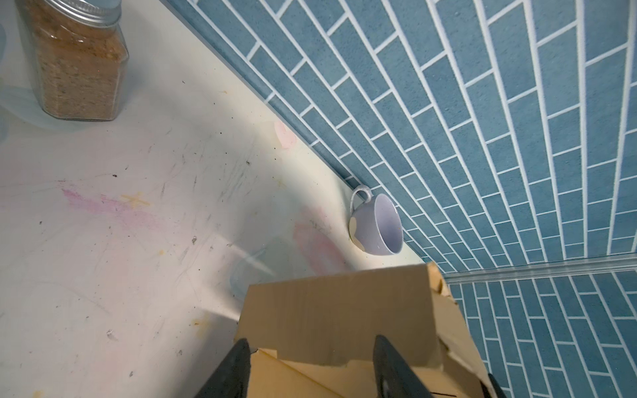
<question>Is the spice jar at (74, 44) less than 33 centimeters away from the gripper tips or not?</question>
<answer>Yes.</answer>
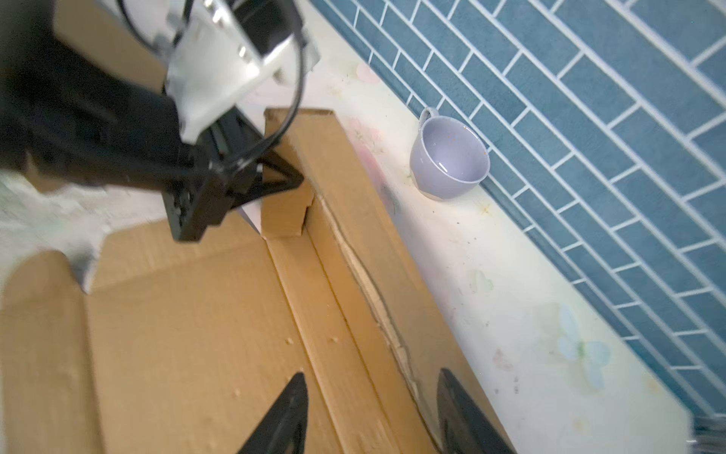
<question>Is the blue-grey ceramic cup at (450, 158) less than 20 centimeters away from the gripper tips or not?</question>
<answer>No.</answer>
